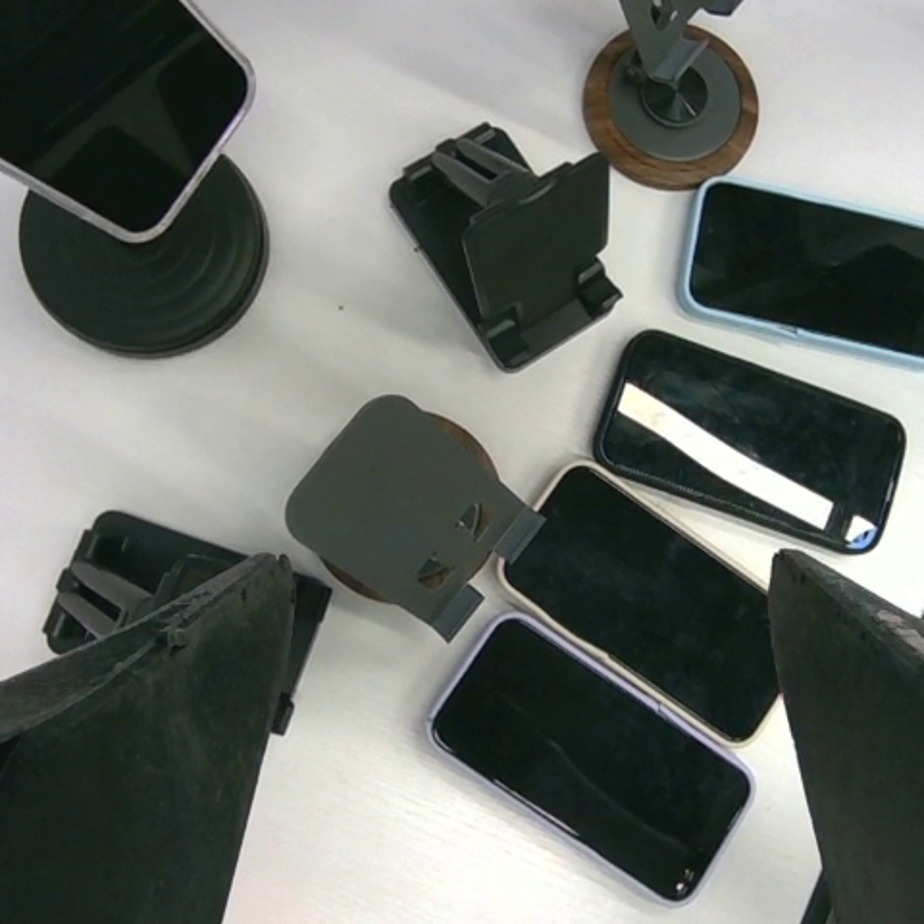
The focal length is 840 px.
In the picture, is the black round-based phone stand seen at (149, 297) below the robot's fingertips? no
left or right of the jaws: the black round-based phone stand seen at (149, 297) left
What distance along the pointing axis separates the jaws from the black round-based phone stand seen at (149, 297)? ~0.230 metres
